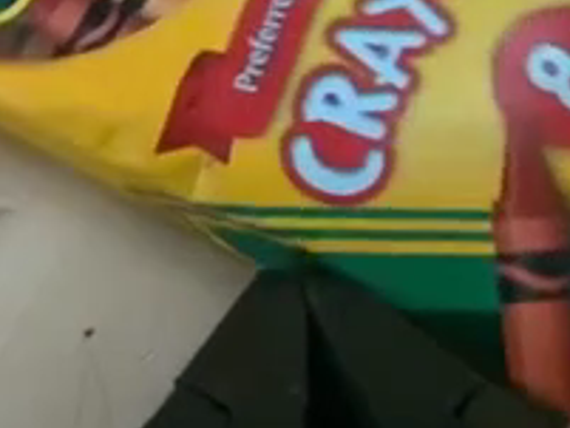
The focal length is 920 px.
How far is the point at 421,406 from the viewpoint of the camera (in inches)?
2.89

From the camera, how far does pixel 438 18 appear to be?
0.104 metres

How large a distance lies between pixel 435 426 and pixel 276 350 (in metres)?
0.018

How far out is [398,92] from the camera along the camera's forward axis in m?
0.102

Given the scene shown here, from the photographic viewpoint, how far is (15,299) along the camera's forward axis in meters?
0.105

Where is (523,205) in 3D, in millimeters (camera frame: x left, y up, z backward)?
(-25, 1, -100)

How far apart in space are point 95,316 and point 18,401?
13mm

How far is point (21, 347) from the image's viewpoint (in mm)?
103

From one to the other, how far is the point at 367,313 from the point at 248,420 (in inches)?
1.06

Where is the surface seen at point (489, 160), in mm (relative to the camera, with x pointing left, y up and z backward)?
(-22, 6, -101)

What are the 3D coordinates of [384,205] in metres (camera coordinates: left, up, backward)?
(-0.010, 0.001, -0.100)

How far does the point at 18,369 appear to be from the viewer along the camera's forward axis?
0.101 m

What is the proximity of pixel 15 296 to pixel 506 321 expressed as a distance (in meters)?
0.054

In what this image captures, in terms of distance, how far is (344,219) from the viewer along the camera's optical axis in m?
0.100

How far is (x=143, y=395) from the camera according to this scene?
0.339ft

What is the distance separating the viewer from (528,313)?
99 mm

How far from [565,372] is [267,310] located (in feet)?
0.105
